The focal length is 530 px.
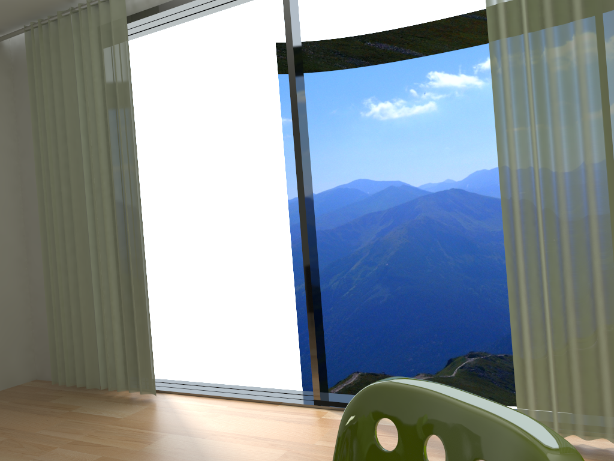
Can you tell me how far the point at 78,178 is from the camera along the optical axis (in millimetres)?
3605

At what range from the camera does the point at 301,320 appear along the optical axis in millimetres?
9121

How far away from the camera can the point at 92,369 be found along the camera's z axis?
3608 mm

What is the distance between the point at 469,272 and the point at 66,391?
6.52 metres

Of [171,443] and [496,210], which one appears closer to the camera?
[171,443]

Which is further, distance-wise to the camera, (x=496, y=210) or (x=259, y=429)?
(x=496, y=210)

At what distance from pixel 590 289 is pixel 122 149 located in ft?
8.96

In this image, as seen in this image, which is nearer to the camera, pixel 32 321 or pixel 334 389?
pixel 32 321

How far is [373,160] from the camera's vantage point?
9.06 meters

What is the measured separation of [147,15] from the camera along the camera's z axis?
3413 mm

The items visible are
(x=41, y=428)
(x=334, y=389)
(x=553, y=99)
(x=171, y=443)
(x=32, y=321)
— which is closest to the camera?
(x=553, y=99)

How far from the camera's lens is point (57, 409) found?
3293mm

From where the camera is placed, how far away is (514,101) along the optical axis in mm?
2286

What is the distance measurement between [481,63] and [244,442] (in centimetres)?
754

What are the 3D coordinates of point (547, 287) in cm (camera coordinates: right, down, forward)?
(102, 24, 225)

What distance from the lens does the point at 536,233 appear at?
2.31 metres

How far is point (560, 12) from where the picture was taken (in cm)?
221

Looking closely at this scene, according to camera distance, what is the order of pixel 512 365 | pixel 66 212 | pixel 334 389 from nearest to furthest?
pixel 66 212, pixel 512 365, pixel 334 389

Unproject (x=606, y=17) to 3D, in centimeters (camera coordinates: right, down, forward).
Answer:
(120, -85, 213)

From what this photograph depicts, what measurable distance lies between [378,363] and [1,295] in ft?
21.3

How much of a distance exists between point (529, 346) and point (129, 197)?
2453 millimetres

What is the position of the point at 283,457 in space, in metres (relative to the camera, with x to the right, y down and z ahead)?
(-0.10, 1.00, 2.34)

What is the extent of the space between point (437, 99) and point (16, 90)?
21.1 feet
